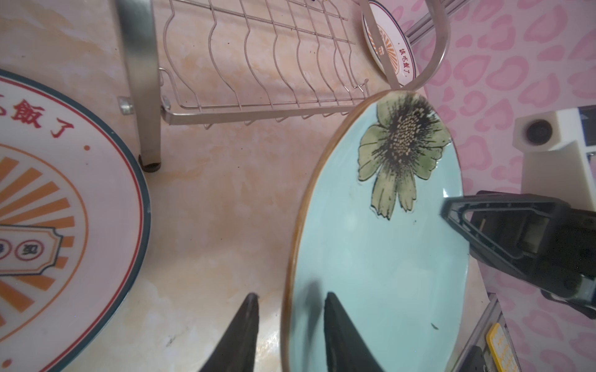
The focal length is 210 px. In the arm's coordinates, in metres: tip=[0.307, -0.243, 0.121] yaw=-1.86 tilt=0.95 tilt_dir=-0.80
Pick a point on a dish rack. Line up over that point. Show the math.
Dish rack: pixel (142, 80)
Spot straight below the gripper: (288, 306)
Error right in the picture ≈ -0.071 m
Error up in the picture ≈ 0.086 m
Picture right, in the arm's axes = (cos(yaw), sin(yaw)) = (cos(-1.86), sin(-1.86)) = (-0.285, -0.958)
Picture up, in the arm's axes = (-sin(yaw), cos(yaw)) = (0.958, -0.285)
Move = error right × picture right + error up × picture up = -0.071 × (-0.285, -0.958) + 0.086 × (0.958, -0.285) = (0.103, 0.044) m
Target = tip + move = (0.307, -0.243) + (0.103, 0.044) = (0.410, -0.199) m
Distance to move = √(0.103² + 0.044²) = 0.112 m
Lined up to begin with (within 0.02 m)? 0.112 ≥ 0.02, so no
